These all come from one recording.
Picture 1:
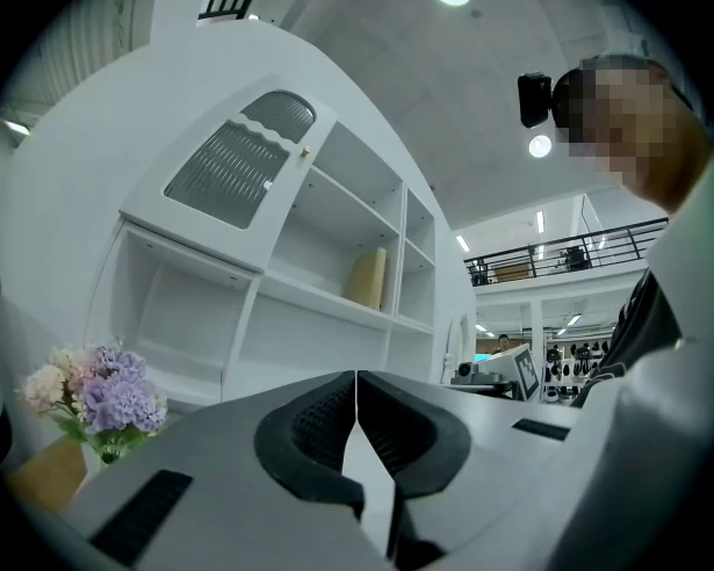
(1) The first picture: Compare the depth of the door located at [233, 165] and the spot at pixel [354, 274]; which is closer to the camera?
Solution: The door located at [233, 165]
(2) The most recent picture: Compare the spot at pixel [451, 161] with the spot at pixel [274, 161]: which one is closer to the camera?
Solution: The spot at pixel [274, 161]
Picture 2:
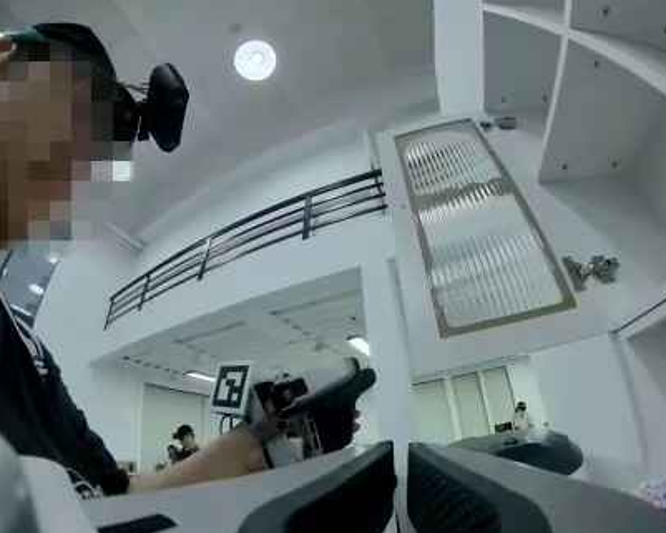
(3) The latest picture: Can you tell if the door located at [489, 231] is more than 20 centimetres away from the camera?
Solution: Yes
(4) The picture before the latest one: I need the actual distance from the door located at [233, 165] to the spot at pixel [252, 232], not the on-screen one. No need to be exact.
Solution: Approximately 17 centimetres
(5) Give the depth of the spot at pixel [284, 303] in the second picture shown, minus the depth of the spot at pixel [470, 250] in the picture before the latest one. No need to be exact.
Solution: -217 centimetres
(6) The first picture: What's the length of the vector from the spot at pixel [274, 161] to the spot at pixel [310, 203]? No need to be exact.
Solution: Approximately 22 centimetres
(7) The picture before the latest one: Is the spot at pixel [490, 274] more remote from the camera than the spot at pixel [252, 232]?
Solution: Yes
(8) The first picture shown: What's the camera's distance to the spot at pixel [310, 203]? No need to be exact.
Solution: Approximately 56 centimetres
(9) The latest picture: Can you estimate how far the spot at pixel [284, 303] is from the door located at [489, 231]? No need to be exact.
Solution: Approximately 238 centimetres
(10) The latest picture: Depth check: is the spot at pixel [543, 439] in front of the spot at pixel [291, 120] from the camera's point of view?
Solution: Yes
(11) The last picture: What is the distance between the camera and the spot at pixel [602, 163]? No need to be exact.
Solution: Approximately 32 centimetres
